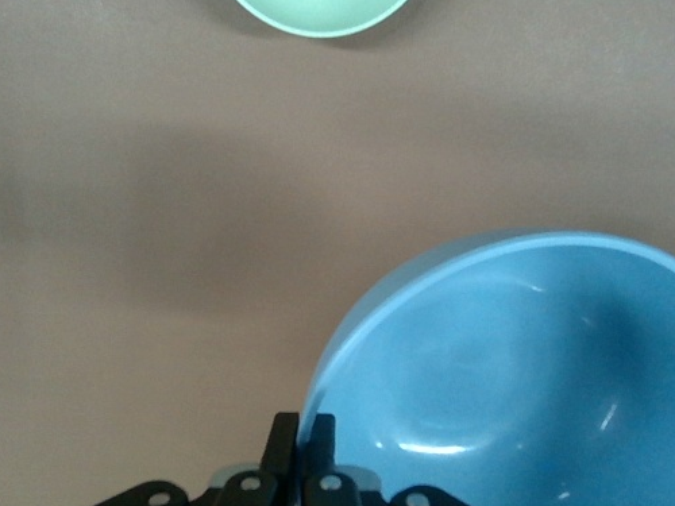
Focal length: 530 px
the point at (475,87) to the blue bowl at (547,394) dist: 244 mm.
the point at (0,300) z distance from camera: 407 mm.
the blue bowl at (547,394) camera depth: 190 mm.
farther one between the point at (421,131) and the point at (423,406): The point at (421,131).
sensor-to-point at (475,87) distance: 366 mm.
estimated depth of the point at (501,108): 373 mm.
